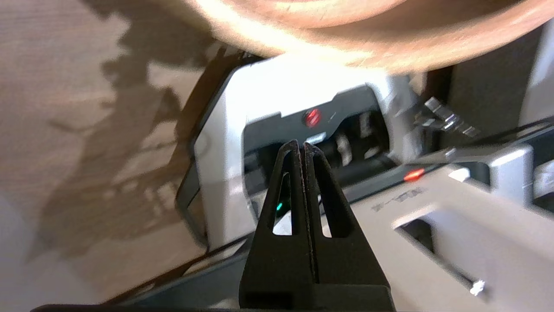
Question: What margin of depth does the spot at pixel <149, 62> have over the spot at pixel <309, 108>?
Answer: 12.3cm

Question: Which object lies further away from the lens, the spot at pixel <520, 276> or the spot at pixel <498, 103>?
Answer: the spot at pixel <498, 103>

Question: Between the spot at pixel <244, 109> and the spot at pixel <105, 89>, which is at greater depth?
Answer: the spot at pixel <105, 89>

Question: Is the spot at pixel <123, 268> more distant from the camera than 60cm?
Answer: yes

